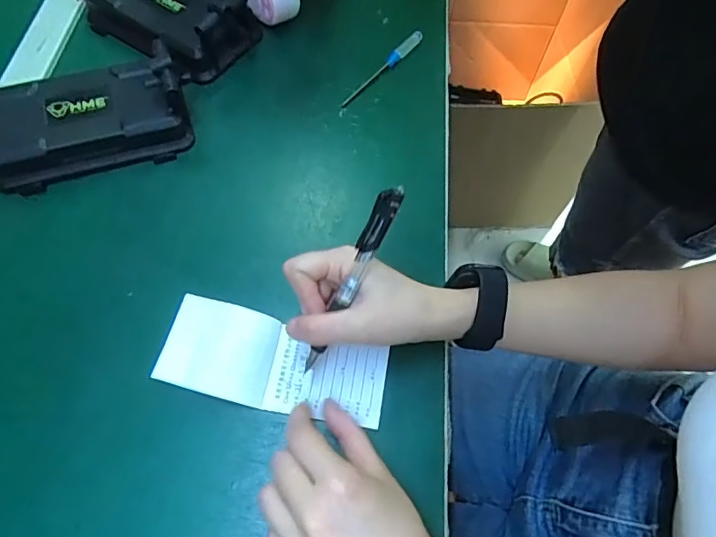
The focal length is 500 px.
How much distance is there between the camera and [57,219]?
1.388ft

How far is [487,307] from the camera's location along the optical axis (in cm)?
36.8

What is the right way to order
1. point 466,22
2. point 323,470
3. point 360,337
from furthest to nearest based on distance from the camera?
point 466,22
point 360,337
point 323,470

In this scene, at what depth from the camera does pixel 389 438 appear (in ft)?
1.170

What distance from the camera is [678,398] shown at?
0.428 m

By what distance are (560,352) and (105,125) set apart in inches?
16.71

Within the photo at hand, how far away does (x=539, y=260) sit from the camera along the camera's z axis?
113.5 cm

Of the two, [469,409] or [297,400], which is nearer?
[297,400]

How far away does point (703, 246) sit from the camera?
1.634ft

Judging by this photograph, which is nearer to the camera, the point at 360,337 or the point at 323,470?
the point at 323,470

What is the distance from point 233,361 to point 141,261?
122 millimetres

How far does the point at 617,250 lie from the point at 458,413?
267mm

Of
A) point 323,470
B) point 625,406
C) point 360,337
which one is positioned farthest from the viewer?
point 625,406

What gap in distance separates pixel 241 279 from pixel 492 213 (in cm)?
88.8

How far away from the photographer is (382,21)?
55.0cm

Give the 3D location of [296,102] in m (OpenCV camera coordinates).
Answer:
(-0.061, -0.164, 0.490)

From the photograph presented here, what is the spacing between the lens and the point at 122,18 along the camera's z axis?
503mm

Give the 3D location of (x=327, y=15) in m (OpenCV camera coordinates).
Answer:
(-0.033, -0.275, 0.539)

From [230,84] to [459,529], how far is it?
1.661 feet

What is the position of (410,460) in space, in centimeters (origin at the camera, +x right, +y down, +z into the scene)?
(3.7, 13.6, 35.1)

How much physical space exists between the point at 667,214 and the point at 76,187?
1.794 feet

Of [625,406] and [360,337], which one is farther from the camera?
[625,406]

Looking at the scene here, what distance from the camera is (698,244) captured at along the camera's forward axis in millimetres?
495
